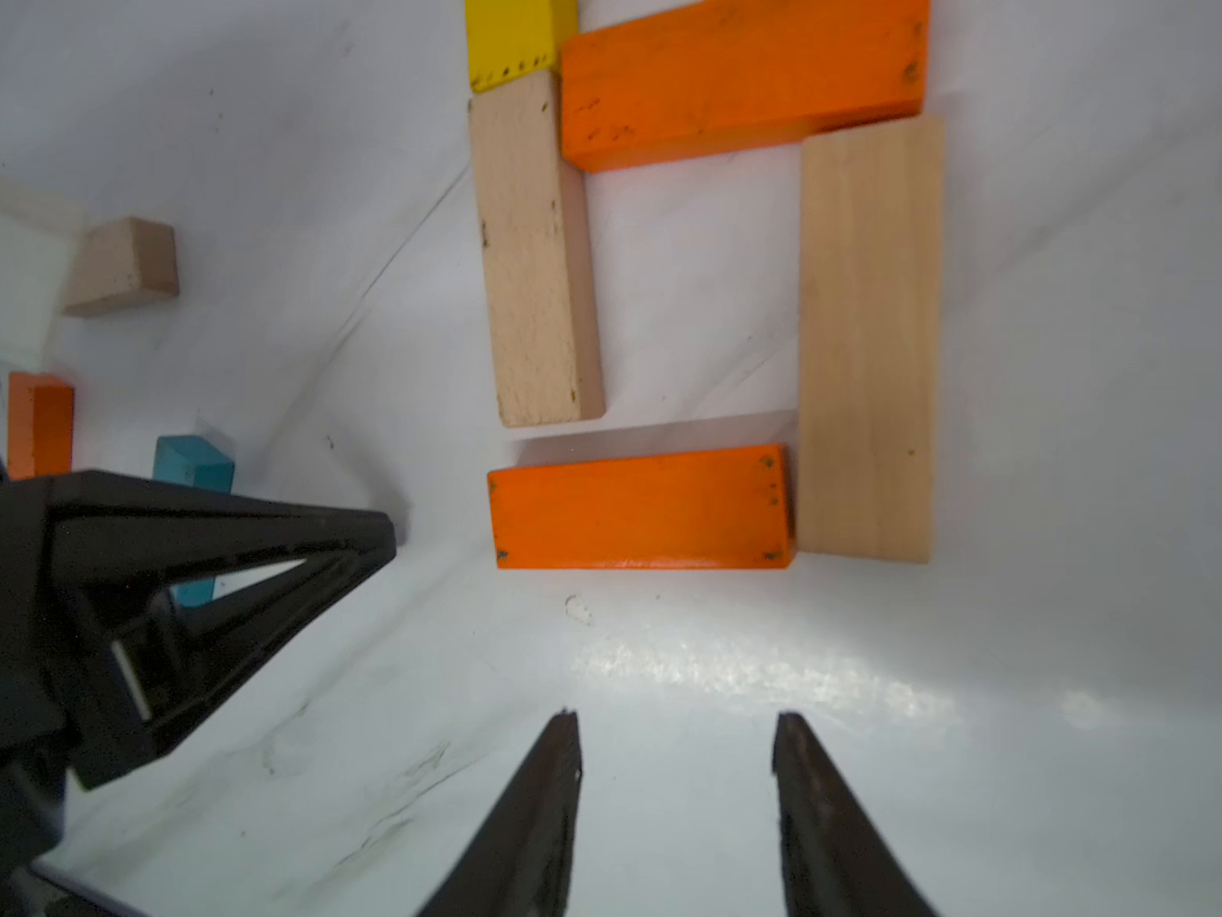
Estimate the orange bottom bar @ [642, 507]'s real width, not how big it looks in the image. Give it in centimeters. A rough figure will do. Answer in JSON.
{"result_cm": 3}
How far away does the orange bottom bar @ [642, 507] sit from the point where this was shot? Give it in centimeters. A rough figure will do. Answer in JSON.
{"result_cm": 14}
